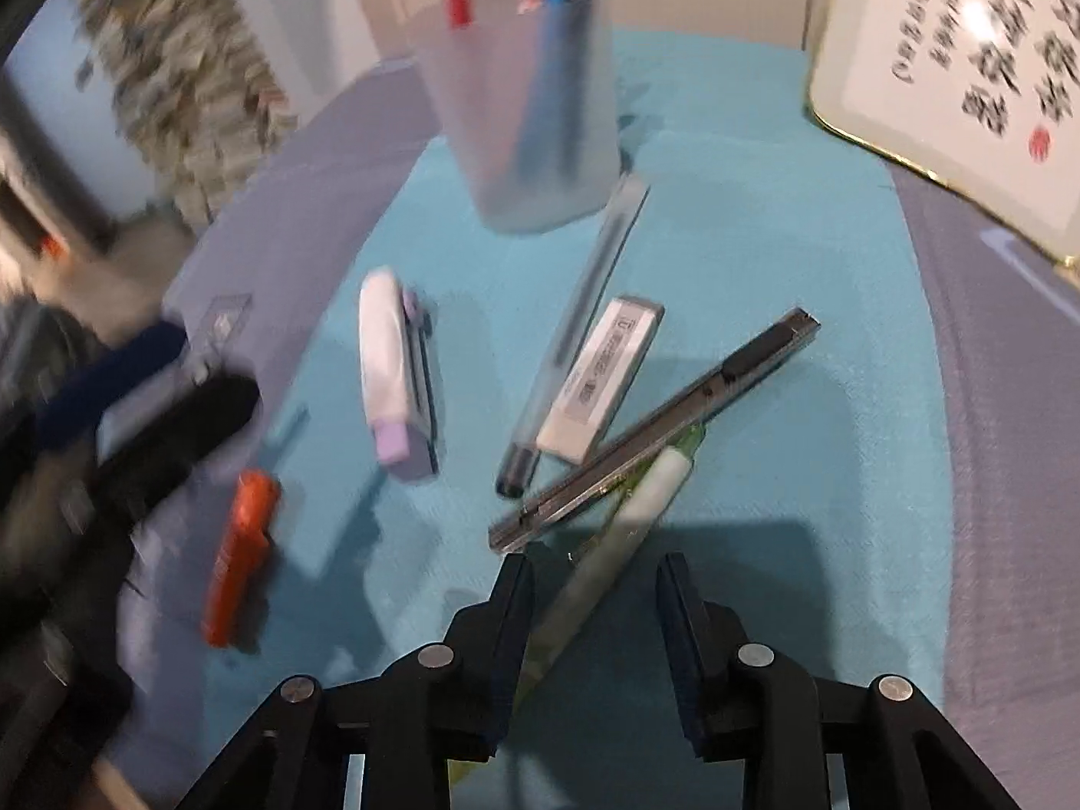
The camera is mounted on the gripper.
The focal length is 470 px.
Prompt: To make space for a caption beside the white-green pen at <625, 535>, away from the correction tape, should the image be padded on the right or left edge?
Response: Right.

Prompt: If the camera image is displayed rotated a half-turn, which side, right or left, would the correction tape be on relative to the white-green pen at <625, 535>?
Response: Right.

